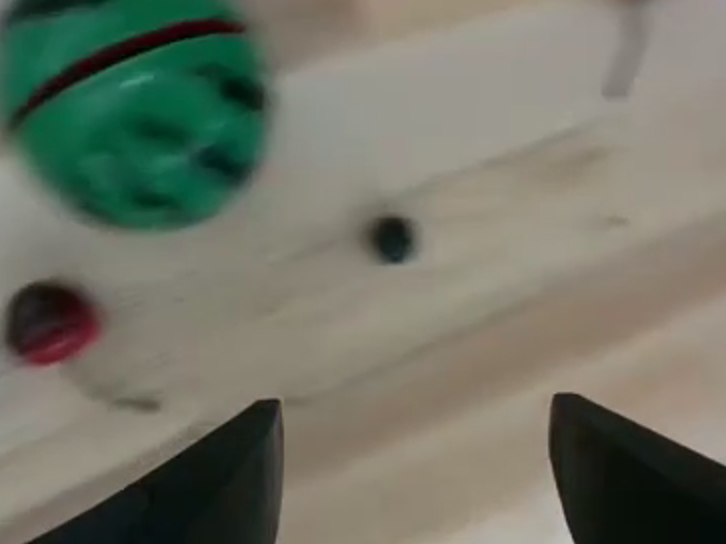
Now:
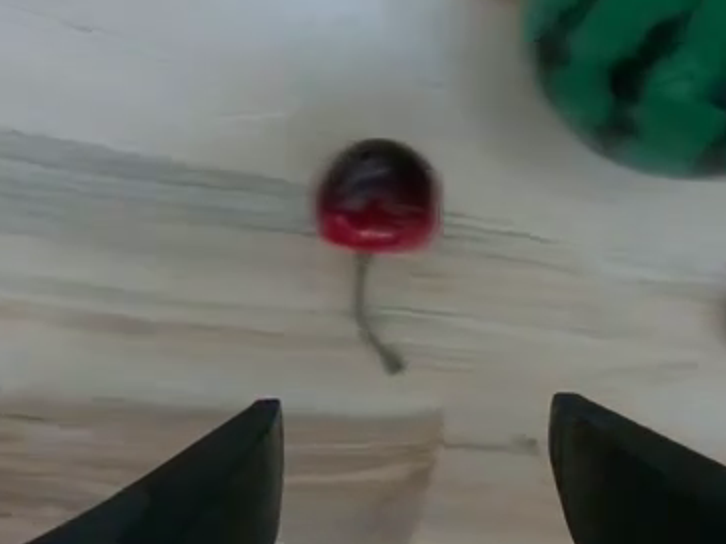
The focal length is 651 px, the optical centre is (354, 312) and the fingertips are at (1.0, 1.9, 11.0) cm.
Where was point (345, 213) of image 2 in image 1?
[32, 344]
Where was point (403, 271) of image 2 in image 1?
[112, 346]
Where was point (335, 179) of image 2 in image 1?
[13, 328]
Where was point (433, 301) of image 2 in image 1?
[149, 351]
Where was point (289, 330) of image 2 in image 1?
[61, 426]
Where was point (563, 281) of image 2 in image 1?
[230, 287]
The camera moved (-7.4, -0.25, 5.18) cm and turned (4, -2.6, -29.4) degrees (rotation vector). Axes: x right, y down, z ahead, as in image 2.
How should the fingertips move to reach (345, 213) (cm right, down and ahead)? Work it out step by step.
In image 1: (32, 344)
Lens distortion: small
Corrected for the turn = (32, 344) rotated by (-4, 2.6, 29.4) degrees = (81, 235)
Shift in x = 81 - 345 = -264 px
Pixels from centre = 81 - 354 = -273 px
Depth = (focal length × move right - pixels from centre × move ahead) / shift = (651 × (-7.4) - (-273) × 5.18) / (-264) = (-4817.4 - (-1414.14)) / (-264) = -3403.26 / (-264) = 12.9 cm
Right of the camera = (x - centre x) × depth / focal length = (345 - 354) × 12.9 / 651 = -0.2 cm
Down from the camera = (y - centre y) × depth / focal length = (213 - 312) × 12.9 / 651 = -2.0 cm
From the fingertips = (right, down, depth) - fingertips = (-0.2, -2.0, 12.9) - (1.0, 1.9, 11.0) = (-1.2, -3.9, 1.9) cm
Between the fingers? no
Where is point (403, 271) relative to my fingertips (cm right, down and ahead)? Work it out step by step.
In image 1: (112, 346)
Lens distortion: small
Corrected for the turn = (112, 346) rotated by (-4, 2.6, 29.4) degrees = (147, 275)
Shift in x = 147 - 403 = -256 px
Pixels from centre = 147 - 354 = -207 px
Depth = (focal length × move right - pixels from centre × move ahead) / shift = (651 × (-7.4) - (-207) × 5.18) / (-256) = (-4817.4 - (-1072.26)) / (-256) = -3745.14 / (-256) = 14.6 cm
Right of the camera = (x - centre x) × depth / focal length = (403 - 354) × 14.6 / 651 = 1.1 cm
Down from the camera = (y - centre y) × depth / focal length = (271 - 312) × 14.6 / 651 = -0.9 cm
From the fingertips = (right, down, depth) - fingertips = (1.1, -0.9, 14.6) - (1.0, 1.9, 11.0) = (0.1, -2.8, 3.6) cm
Between the fingers? no
